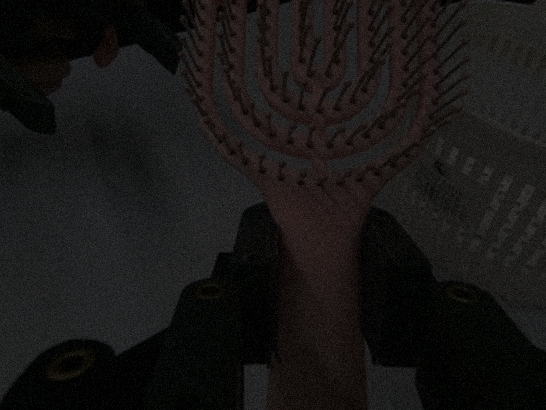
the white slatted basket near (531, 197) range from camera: 14 centimetres
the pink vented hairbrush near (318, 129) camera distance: 8 centimetres
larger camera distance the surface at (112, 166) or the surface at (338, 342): the surface at (112, 166)
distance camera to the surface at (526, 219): 15 centimetres
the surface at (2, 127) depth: 37 centimetres
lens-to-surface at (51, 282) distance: 23 centimetres
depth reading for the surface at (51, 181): 30 centimetres
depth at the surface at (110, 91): 40 centimetres
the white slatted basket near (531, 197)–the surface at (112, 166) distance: 29 centimetres
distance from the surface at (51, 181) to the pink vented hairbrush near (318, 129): 29 centimetres
